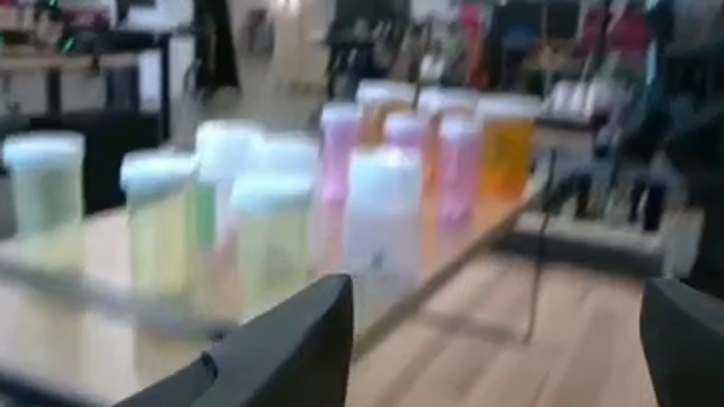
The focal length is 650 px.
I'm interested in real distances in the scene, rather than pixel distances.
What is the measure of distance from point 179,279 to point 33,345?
52 millimetres

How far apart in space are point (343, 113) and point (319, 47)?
466.7 centimetres

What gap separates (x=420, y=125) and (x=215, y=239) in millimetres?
143

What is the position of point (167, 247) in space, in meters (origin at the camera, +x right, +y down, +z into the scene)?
(-0.070, 0.016, 0.250)

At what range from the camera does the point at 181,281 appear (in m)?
0.257

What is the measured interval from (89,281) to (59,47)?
13.277 feet

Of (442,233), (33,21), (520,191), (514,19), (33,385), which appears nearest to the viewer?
(33,385)

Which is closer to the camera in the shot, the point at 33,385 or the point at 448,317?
the point at 33,385

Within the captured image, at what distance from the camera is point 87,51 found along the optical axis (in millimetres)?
3980

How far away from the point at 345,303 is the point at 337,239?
0.267m

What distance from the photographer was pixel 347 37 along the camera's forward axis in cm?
486.8

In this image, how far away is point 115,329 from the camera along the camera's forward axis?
25.6 centimetres

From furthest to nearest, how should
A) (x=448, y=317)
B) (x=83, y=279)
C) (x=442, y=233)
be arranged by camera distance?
(x=448, y=317)
(x=442, y=233)
(x=83, y=279)

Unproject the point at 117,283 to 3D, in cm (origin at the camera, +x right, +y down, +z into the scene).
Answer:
(-10.4, 3.4, 29.6)

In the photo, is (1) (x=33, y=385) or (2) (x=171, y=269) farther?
(2) (x=171, y=269)

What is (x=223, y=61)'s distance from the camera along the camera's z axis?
204.22 inches

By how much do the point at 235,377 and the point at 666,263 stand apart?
72.9 cm

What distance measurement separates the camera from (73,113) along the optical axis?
136.99 inches

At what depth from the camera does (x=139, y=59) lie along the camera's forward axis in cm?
413.5

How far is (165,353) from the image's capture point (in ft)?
0.783

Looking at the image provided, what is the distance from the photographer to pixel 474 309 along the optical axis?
2.078 feet

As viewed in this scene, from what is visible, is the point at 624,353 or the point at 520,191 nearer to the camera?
the point at 520,191

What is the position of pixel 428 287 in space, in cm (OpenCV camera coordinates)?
(3.3, 4.0, 31.2)
